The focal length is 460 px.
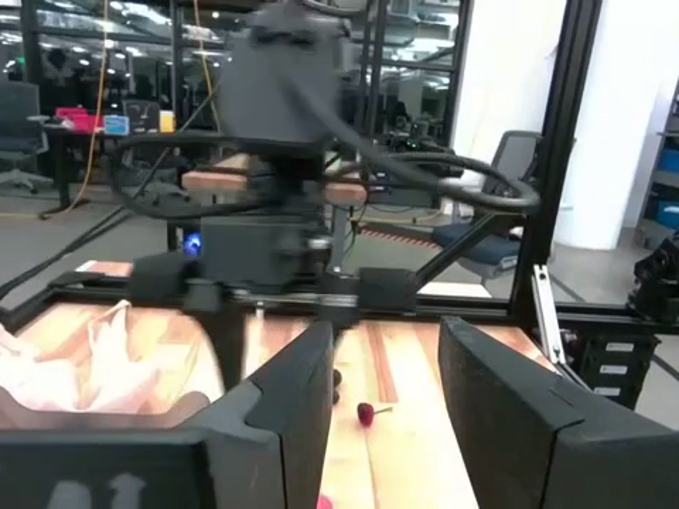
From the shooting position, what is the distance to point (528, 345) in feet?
2.243

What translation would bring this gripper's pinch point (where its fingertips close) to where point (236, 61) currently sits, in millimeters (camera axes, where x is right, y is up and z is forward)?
(-63, 118, 124)

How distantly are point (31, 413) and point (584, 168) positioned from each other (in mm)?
4652

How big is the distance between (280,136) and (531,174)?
1.848 feet

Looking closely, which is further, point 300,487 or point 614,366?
point 614,366

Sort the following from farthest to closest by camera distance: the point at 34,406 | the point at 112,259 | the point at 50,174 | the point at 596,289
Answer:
the point at 50,174
the point at 596,289
the point at 112,259
the point at 34,406

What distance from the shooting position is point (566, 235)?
4.382m

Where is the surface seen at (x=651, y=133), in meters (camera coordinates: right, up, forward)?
(3.150, 1.221, 4.582)

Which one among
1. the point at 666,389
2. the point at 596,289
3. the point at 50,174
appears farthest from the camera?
the point at 50,174

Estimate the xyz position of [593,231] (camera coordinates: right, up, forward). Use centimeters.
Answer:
(241.9, 22.1, 433.1)

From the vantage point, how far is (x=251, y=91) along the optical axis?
0.232 m

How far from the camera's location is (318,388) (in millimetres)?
80

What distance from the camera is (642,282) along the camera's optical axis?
0.766 m

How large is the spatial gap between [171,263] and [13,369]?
1.020 ft

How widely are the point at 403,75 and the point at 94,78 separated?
9.504ft

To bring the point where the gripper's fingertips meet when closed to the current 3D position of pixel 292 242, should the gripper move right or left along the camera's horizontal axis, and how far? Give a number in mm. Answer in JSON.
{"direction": "left", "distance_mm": 35}

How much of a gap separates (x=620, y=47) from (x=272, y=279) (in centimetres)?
480.7

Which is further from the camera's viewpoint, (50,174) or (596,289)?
(50,174)

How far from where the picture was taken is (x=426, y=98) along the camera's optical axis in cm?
434.3

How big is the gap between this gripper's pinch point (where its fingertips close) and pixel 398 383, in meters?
0.473

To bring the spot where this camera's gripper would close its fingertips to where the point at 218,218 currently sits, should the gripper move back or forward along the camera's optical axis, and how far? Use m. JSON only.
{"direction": "forward", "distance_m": 0.153}

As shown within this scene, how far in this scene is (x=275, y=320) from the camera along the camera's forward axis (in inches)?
27.29

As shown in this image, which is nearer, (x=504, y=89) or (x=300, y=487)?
(x=300, y=487)

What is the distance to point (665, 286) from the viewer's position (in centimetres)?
73.5

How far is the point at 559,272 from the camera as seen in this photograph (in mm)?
3691

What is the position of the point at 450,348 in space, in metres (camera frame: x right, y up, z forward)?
(0.023, -0.020, 0.095)

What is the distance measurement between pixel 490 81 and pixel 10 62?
4443 mm
